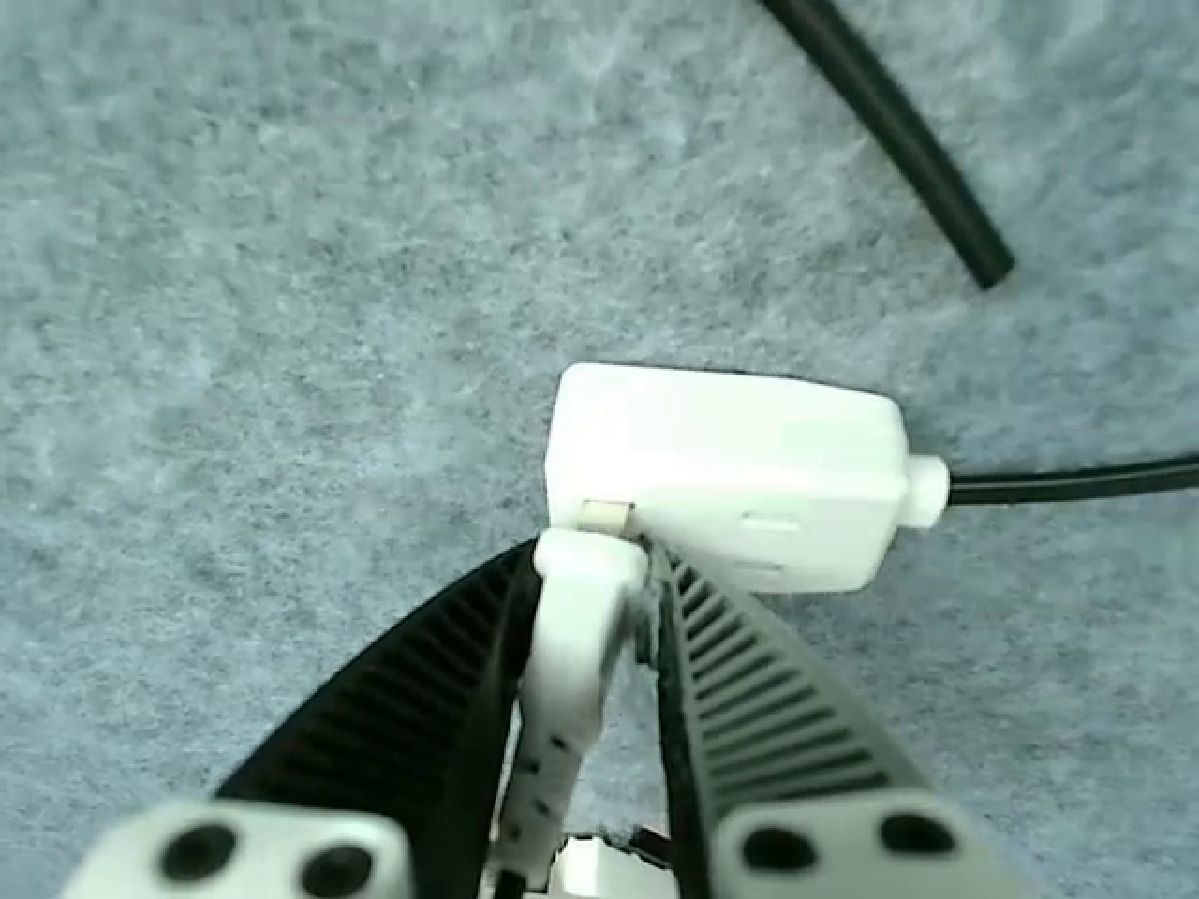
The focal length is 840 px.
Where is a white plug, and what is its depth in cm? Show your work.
Location: (784, 482)
Endpoints: (546, 457), (945, 507)
Size in pixels = √((945 − 546)² + (507 − 457)²) = 402 px
True size ≈ 5.7 cm
Distance from the camera = focal length × true size / size in pixels = 840 × 5.7 / 402 = 11.9 cm
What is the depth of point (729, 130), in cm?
9.6
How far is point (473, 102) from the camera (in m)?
0.096
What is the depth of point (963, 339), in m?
0.113
